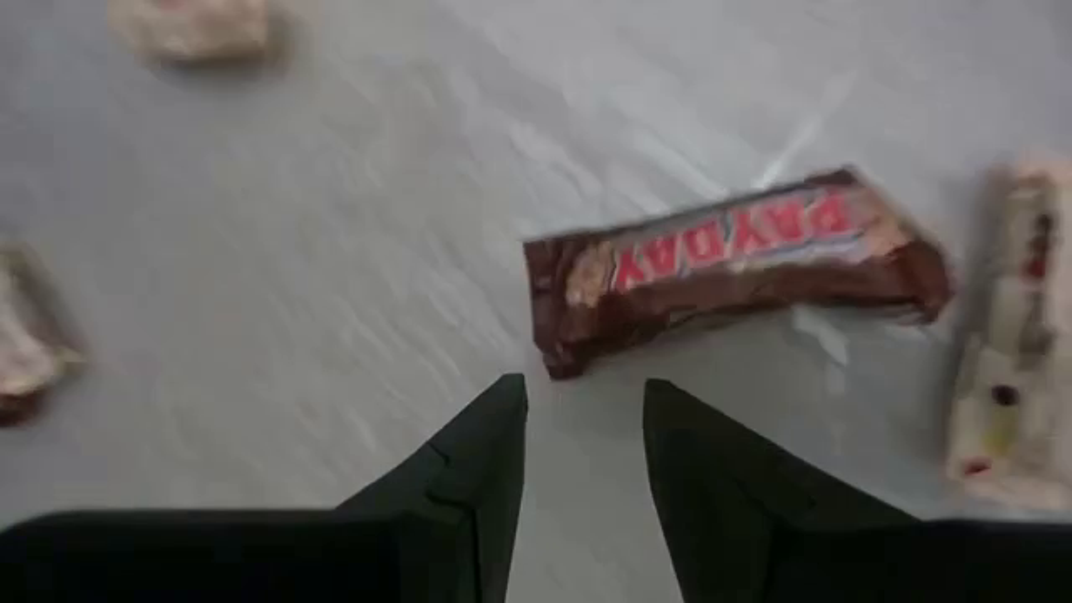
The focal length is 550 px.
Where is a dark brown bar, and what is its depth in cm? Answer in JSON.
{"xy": [737, 268], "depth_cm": 12.5}
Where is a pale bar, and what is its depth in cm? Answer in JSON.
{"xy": [1005, 354], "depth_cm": 11.8}
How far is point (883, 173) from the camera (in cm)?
13.7
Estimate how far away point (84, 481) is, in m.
0.239
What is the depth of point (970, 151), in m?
0.131
